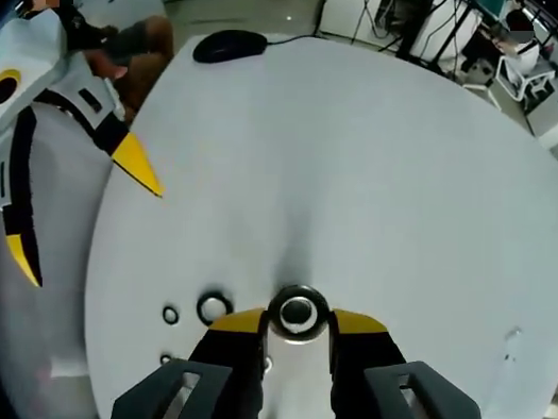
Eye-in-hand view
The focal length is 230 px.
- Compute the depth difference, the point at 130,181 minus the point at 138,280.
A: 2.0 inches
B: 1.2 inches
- B
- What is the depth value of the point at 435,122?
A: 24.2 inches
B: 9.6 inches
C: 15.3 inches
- B
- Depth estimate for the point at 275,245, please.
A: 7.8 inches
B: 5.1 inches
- A
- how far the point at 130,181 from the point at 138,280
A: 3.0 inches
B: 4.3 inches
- B
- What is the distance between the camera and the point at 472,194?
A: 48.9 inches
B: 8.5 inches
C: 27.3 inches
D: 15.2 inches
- B
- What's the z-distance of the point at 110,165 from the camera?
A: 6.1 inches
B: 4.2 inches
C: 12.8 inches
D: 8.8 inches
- D
